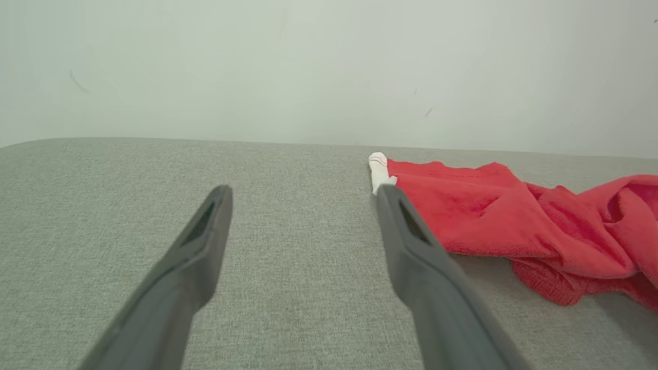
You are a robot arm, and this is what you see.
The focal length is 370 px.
What's the z-distance of the point at column 136, row 167 from the camera? Use centimeters. Just the number. 34.2
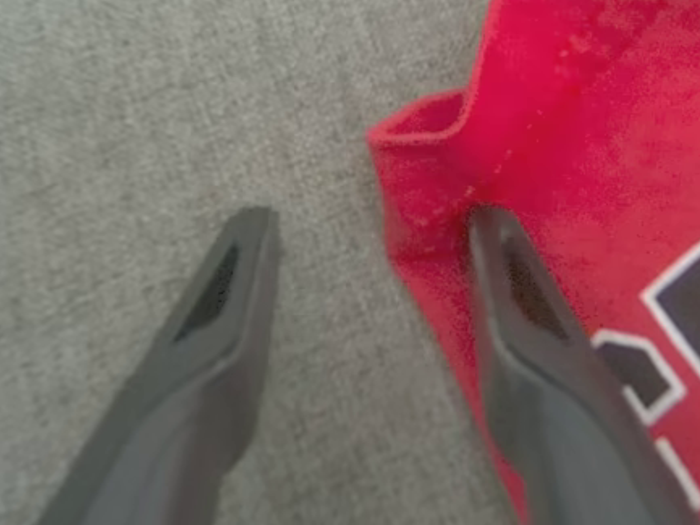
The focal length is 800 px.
What's the z-distance of the point at column 328, row 449 from the camera? Use centimeters. Just the number. 10.4
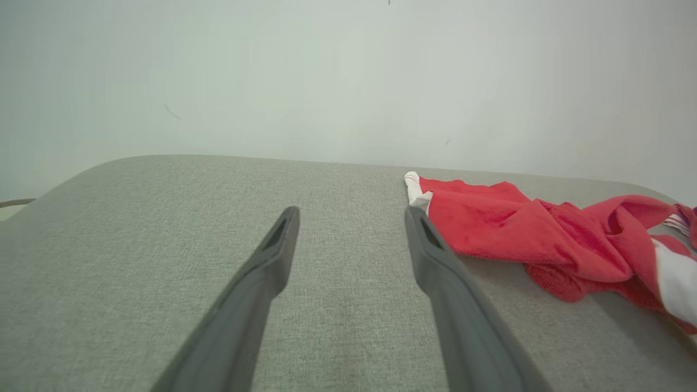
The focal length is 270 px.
What's the z-distance of the point at column 450, row 287 from the camera? Use centimeters. Just the number. 6.9
